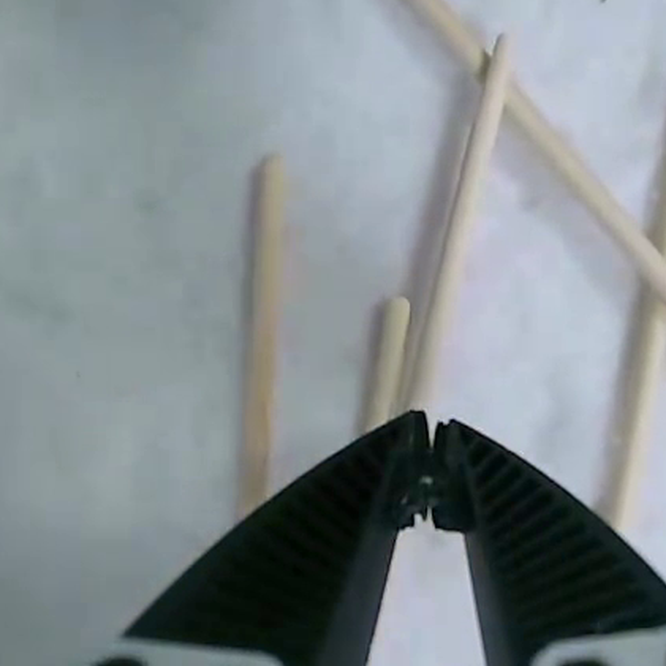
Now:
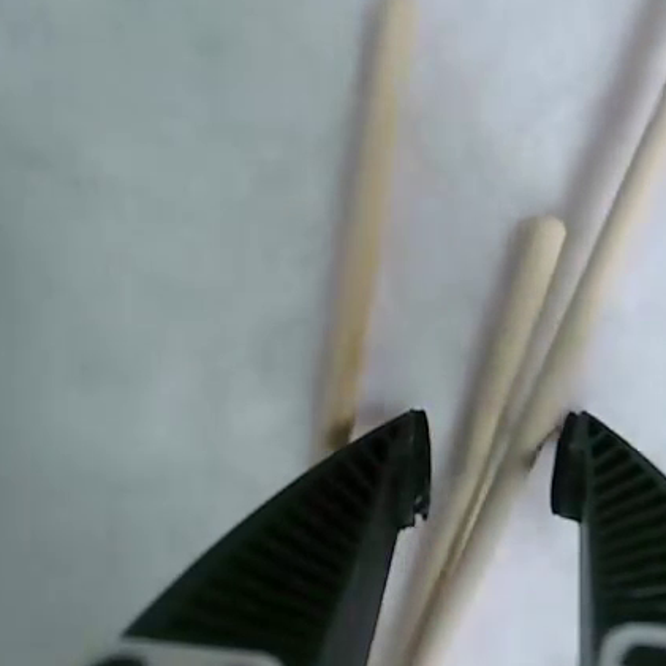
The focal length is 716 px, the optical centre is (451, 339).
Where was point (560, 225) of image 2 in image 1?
[406, 301]
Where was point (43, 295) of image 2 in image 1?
[24, 398]
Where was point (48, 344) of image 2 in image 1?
[27, 437]
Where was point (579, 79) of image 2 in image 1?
[406, 201]
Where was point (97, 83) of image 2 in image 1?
[67, 240]
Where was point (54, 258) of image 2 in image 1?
[33, 369]
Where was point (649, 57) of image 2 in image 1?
[451, 181]
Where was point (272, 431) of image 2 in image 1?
[203, 489]
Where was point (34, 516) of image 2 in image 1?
[11, 587]
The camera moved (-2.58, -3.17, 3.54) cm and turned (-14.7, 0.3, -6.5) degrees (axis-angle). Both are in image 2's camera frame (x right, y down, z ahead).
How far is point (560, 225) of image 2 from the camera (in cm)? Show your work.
Same point in image 1: (406, 301)
Lens distortion: small
Corrected for the turn = (406, 301) rotated by (14.7, -0.3, 6.5) degrees = (416, 105)
Shift in x = 416 - 560 = -144 px
Pixels from centre = 416 - 451 = -35 px
Depth = (focal length * move right - pixels from centre * move ahead) / shift = (716 * (-2.58) - (-35) * 3.54) / (-144) = (-1847.28 - (-123.9)) / (-144) = -1723.38 / (-144) = 12.0 cm
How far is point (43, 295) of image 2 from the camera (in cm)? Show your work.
Same point in image 1: (24, 398)
Lens distortion: small
Corrected for the turn = (24, 398) rotated by (14.7, -0.3, 6.5) degrees = (16, 162)
Shift in y = 162 - 295 = -133 px
Pixels from centre = 162 - 339 = -177 px
Depth = (focal length * move down - pixels from centre * move ahead) / shift = (716 * (-3.17) - (-177) * 3.54) / (-133) = (-2269.72 - (-626.58)) / (-133) = -1643.14 / (-133) = 12.4 cm
